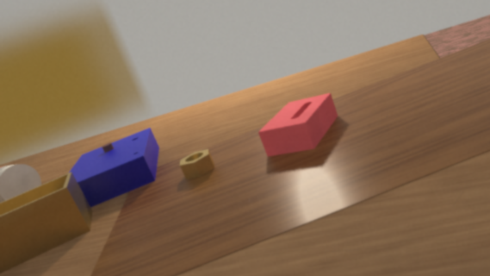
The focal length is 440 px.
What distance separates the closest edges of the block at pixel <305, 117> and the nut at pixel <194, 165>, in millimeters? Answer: 62
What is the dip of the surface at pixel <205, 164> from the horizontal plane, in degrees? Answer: 90
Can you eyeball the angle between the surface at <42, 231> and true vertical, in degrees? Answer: 0
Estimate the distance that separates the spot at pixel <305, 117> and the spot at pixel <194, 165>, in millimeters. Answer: 124
